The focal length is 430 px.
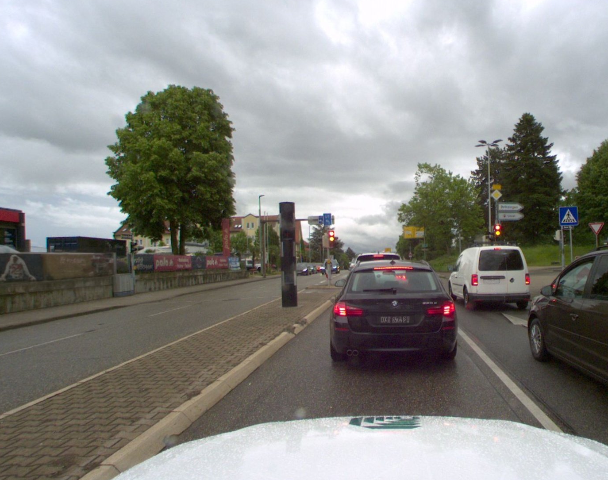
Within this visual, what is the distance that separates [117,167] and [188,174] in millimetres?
6847

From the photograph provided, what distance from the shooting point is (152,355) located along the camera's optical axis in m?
6.80

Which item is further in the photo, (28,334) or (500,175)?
(500,175)

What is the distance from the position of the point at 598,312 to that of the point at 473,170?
77030 millimetres

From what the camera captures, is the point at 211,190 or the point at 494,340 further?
the point at 211,190

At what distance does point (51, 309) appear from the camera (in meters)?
17.4

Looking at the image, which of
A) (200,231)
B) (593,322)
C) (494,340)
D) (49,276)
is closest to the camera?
(593,322)

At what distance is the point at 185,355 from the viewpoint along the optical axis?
21.5ft

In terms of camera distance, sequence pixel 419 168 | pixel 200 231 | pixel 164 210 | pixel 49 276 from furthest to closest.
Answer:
pixel 419 168 > pixel 200 231 > pixel 164 210 > pixel 49 276

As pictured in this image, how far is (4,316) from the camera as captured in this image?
52.0 ft

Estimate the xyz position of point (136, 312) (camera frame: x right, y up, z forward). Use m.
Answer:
(-5.46, -2.47, 15.79)

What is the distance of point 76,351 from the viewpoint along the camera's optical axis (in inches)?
336

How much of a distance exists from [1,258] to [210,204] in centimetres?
2365

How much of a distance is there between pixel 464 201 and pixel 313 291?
135 feet

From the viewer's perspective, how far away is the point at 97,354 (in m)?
8.14

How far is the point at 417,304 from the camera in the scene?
212 inches

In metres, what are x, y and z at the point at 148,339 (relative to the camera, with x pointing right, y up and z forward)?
(-2.94, -1.96, 9.06)

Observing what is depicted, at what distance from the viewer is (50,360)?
25.6ft

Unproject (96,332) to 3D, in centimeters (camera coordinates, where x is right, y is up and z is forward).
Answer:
(-469, -214, 1103)

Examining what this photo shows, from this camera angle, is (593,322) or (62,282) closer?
(593,322)

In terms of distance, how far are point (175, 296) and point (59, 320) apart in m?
8.49

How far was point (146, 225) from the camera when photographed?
4124cm

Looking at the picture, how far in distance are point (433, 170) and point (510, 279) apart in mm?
45481
